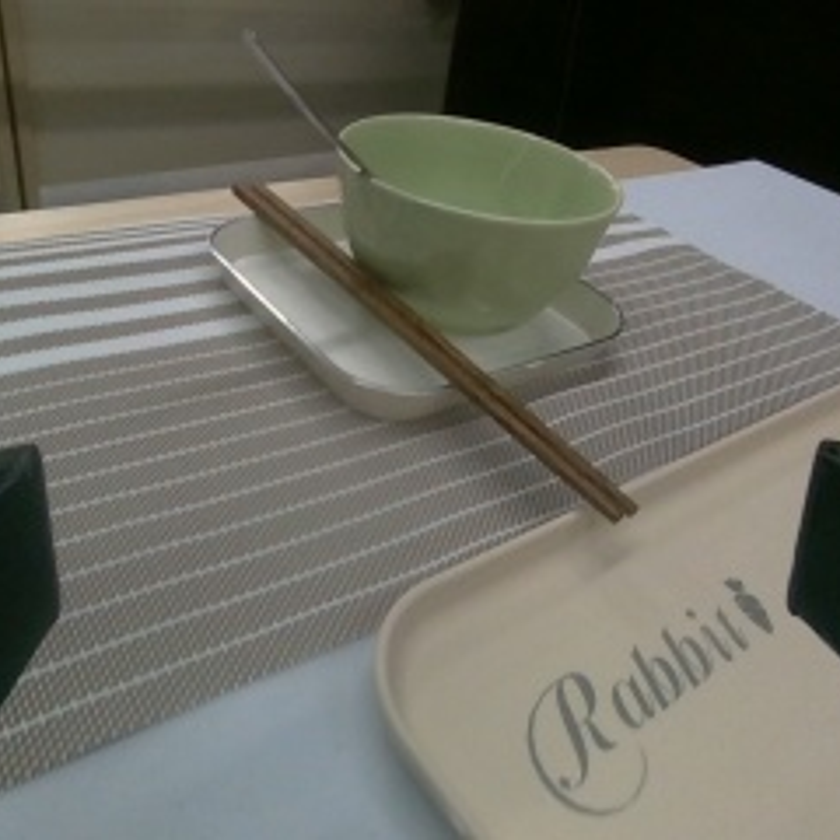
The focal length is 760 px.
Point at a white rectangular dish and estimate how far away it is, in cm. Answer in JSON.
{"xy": [617, 698], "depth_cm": 19.7}
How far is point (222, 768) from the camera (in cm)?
17.1
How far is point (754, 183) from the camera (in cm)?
58.1
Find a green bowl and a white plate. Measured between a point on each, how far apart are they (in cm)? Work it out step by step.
Green bowl: at (477, 215), depth ~ 27.0 cm
White plate: at (267, 260), depth ~ 36.0 cm
Difference across the image ~ 8.4 cm
Depth difference = 36.0 - 27.0 = 9.0 cm
Straight-line distance = sqrt(difference across the image**2 + depth difference**2) = sqrt(8.4**2 + 9.0**2) = 12.3 cm
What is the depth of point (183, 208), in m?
0.454
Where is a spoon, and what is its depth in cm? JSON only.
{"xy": [358, 166], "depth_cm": 28.4}
